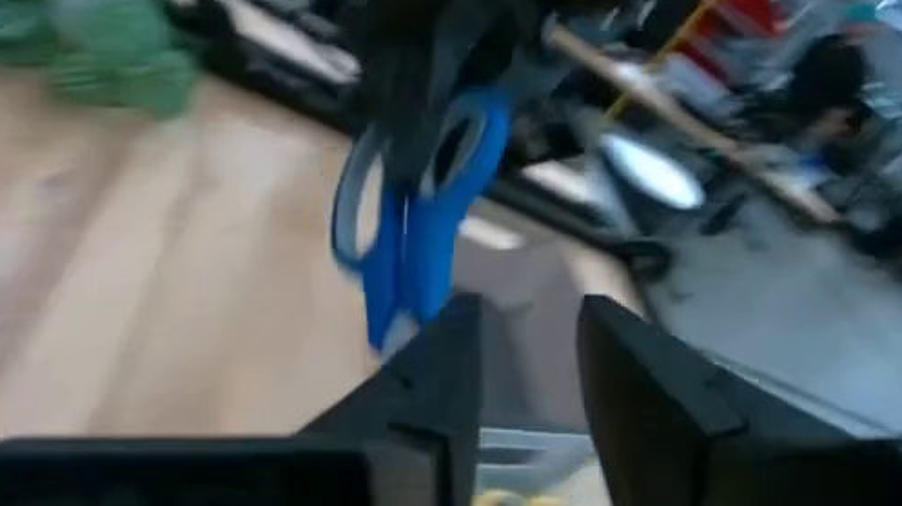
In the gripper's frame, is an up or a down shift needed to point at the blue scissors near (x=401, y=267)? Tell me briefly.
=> Move the gripper down.
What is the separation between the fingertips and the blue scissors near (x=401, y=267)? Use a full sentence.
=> Distance from the claw tips to the blue scissors near (x=401, y=267) is estimated at 106 millimetres.
